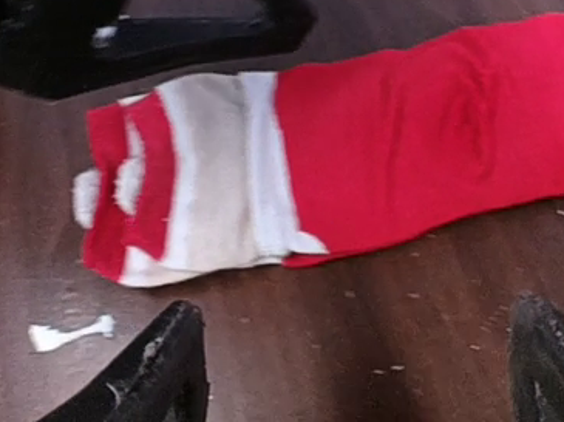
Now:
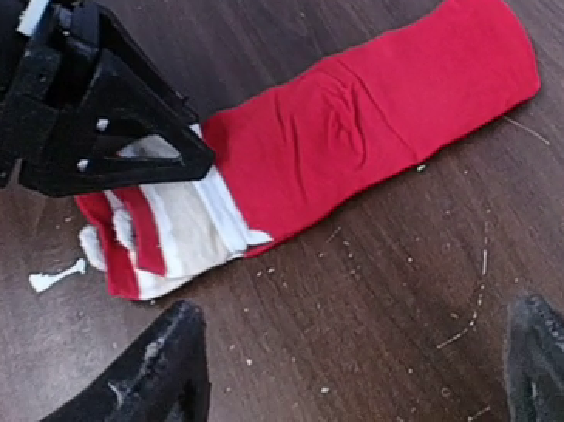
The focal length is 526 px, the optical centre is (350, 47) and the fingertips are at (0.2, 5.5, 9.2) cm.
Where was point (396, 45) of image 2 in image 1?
[561, 31]
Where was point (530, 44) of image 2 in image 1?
out of view
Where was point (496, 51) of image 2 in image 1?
out of view
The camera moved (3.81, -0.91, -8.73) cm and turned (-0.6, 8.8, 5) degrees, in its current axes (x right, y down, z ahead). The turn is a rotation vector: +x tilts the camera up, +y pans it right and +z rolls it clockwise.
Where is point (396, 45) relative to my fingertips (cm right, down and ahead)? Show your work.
In image 1: (561, 31)
Lens distortion: too large to triangulate
Depth by eye ~ 30.9 cm
Right of the camera = (x - centre x) * depth / focal length = (396 - 350) * 30.9 / 526 = 2.7 cm
Down from the camera = (y - centre y) * depth / focal length = (45 - 47) * 30.9 / 526 = -0.1 cm
From the fingertips = (right, down, depth) - fingertips = (2.7, -0.1, 30.9) - (0.2, 5.5, 9.2) = (2.5, -5.6, 21.7) cm
Would closing now pinch that exact spot? no
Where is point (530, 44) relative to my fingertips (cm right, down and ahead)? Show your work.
In image 1: out of view, so can't triangulate
Depth by eye ~ 31.0 cm
Right of the camera ~ 11.1 cm
Down from the camera ~ -0.2 cm
From the fingertips = (right, down, depth) - fingertips = (11.1, -0.2, 31.0) - (0.2, 5.5, 9.2) = (10.9, -5.7, 21.8) cm
Would closing now pinch that exact spot? no
